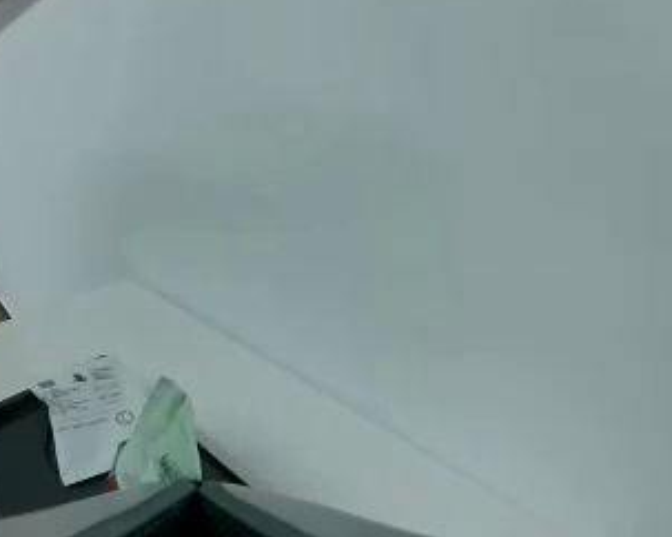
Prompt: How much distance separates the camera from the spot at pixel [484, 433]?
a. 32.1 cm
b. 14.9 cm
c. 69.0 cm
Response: a

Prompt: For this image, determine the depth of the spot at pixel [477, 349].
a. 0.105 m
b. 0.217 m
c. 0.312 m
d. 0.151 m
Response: c

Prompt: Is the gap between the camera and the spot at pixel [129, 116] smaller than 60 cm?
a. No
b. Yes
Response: b

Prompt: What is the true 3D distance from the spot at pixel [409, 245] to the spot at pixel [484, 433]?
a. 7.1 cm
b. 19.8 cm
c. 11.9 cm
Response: b

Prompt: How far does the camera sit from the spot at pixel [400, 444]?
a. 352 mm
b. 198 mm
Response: a

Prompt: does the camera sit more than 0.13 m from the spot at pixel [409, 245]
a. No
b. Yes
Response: b

